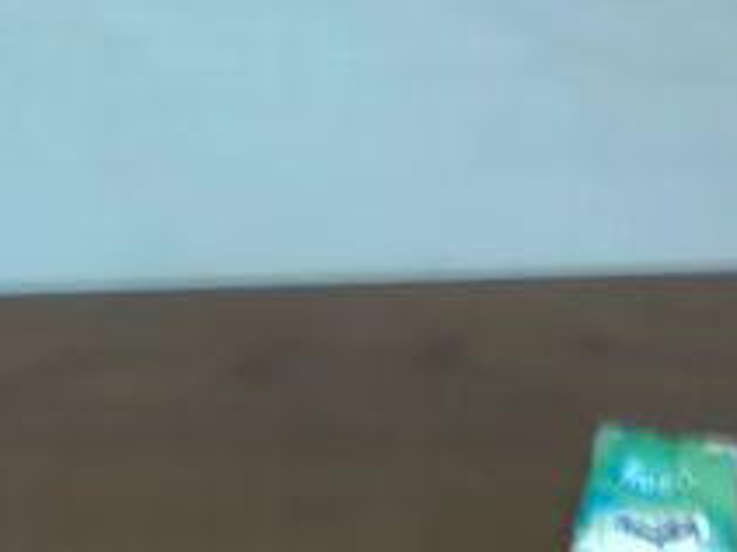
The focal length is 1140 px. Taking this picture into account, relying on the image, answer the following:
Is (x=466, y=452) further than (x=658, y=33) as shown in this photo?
No

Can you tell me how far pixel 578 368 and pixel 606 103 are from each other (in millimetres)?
140

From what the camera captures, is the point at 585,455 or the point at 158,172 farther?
the point at 158,172

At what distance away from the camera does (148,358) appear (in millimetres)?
567

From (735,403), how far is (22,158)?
0.365 meters

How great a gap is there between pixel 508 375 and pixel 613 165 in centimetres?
13.9

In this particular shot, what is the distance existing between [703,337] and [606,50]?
5.91 inches

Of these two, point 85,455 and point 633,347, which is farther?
point 633,347

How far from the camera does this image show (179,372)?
0.558 metres

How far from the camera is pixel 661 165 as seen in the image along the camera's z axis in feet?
2.120

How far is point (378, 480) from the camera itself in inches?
19.18

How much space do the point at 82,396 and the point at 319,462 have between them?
0.123 m

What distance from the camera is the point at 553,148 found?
2.075 ft

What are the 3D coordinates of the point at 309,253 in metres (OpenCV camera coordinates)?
(-0.034, -0.012, 0.638)

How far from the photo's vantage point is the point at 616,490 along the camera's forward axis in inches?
17.57

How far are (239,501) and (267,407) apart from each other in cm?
7.3

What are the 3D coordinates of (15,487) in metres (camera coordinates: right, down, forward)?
(-0.150, 0.091, 0.466)

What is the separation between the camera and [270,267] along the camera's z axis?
2.092 ft

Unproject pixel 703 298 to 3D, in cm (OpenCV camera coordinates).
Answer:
(16.9, 1.4, 65.0)

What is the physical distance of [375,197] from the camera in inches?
24.76

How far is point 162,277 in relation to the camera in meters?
0.631
